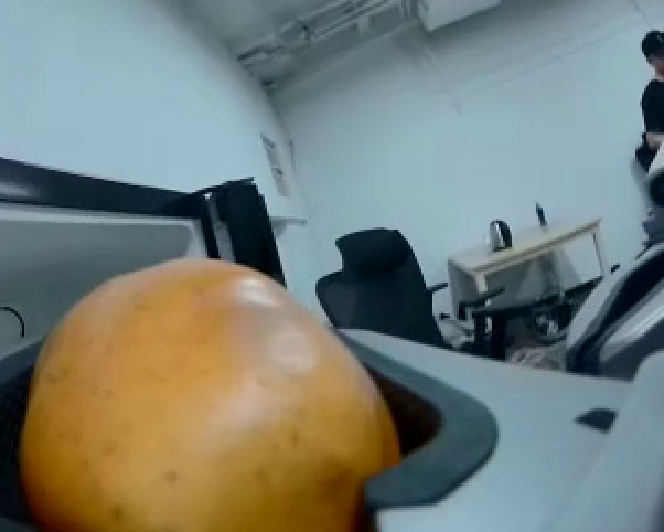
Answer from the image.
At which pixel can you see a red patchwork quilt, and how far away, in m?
No red patchwork quilt visible
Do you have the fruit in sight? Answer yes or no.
Yes
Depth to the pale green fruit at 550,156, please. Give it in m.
Pale green fruit not visible
